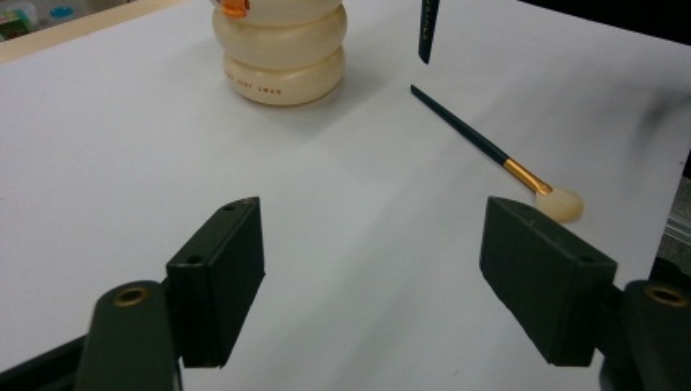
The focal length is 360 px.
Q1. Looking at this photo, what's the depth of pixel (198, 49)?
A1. 346 mm

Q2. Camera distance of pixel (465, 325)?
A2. 184 mm

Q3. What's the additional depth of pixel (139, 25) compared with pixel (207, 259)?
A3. 305 mm

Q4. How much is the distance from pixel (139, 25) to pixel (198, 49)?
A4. 89 mm

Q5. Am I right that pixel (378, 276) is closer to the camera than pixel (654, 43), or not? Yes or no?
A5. yes

